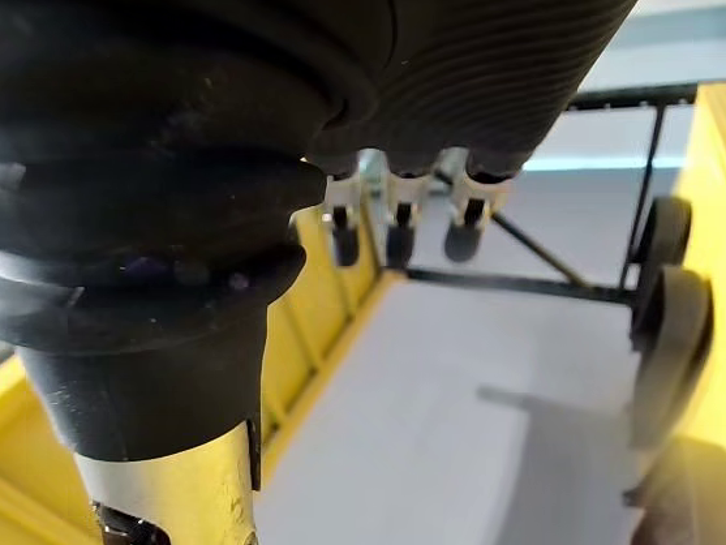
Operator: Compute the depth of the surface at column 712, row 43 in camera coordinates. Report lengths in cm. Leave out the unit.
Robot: 146.4
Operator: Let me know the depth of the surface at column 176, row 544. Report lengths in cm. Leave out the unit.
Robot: 6.7
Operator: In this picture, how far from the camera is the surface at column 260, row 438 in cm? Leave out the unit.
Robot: 7.7
